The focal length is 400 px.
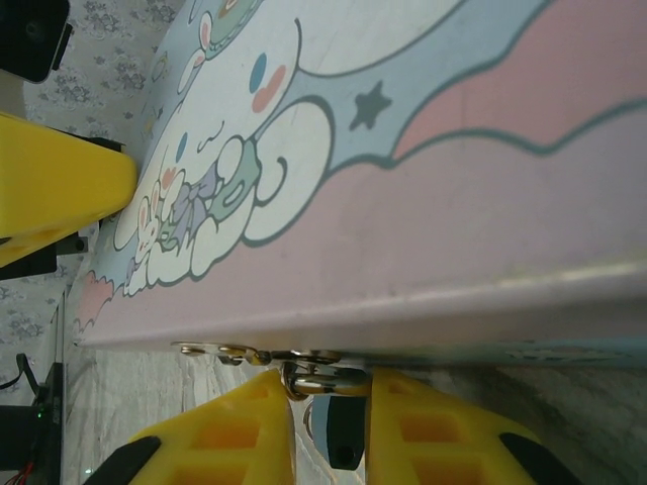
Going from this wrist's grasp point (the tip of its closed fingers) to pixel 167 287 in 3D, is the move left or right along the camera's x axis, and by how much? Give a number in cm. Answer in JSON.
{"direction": "left", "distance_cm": 3.0}

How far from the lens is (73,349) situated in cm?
47.7

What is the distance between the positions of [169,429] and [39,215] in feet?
0.248

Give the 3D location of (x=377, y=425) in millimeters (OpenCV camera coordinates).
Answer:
(9, 31, 67)

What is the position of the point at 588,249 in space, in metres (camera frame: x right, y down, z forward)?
(0.016, 0.000, 0.024)

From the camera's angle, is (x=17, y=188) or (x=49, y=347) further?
(x=49, y=347)

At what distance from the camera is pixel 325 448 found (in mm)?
92

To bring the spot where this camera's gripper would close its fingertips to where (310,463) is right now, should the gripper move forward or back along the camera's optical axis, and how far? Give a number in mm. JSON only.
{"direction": "forward", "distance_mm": 40}

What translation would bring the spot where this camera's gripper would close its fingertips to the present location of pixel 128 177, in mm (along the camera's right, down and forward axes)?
(-61, -55, 26)

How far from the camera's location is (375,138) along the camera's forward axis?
40 mm

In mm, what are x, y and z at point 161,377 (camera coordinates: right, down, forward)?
(-105, 87, 251)

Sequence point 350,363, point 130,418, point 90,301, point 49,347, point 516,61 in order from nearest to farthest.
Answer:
point 516,61 < point 350,363 < point 90,301 < point 130,418 < point 49,347

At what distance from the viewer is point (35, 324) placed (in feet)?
2.143

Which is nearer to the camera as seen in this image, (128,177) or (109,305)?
(109,305)

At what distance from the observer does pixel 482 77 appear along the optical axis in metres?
0.033

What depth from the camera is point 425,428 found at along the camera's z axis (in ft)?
0.239

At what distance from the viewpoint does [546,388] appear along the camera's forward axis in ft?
0.284

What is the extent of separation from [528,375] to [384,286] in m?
0.074

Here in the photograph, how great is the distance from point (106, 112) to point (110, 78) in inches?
2.05

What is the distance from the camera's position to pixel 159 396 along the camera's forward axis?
0.805 feet

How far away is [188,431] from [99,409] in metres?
0.331

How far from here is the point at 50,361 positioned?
0.558 metres

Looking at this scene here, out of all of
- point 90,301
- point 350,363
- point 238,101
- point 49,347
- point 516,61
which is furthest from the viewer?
point 49,347

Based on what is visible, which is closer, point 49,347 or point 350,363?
point 350,363

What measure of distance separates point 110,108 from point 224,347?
0.676 meters

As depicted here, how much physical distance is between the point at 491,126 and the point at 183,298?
52mm

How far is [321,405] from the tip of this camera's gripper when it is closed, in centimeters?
0.4
